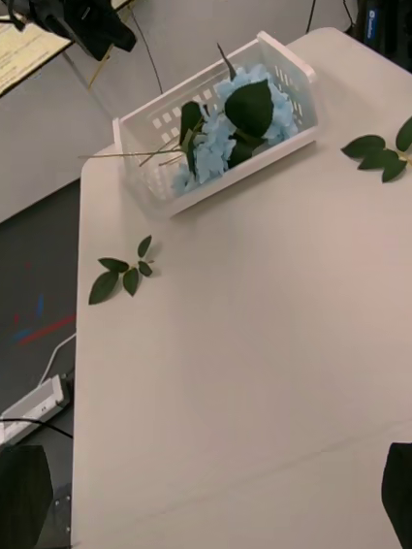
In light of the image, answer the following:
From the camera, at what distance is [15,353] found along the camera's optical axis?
1.964 m

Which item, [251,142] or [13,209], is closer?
[251,142]

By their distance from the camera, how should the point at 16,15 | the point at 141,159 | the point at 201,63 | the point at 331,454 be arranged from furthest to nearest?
the point at 201,63 > the point at 141,159 > the point at 16,15 > the point at 331,454

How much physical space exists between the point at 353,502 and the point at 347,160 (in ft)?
1.612

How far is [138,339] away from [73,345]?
1341 millimetres

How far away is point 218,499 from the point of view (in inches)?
16.31

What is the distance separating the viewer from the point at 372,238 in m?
0.518

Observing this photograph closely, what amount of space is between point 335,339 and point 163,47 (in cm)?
235.6

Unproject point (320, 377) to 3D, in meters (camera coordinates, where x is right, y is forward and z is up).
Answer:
(0.132, 0.442, -0.119)

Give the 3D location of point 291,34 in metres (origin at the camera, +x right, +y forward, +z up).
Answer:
(0.541, 2.363, 1.523)

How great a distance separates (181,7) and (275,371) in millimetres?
2358

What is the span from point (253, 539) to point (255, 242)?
15.34 inches

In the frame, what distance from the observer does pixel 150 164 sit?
0.852 meters

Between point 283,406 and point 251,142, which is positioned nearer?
point 283,406

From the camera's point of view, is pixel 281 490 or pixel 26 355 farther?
pixel 26 355

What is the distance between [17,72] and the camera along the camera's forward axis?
171.7cm

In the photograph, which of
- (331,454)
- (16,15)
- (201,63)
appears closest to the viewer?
(331,454)

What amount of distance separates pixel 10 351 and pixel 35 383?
0.329m

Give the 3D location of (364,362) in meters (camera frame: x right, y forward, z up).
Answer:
(0.179, 0.430, -0.099)

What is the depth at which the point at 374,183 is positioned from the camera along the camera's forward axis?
1.872 feet

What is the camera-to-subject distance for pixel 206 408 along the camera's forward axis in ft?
1.573

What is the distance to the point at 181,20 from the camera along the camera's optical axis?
2.189 meters

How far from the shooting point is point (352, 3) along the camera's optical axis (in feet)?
7.655
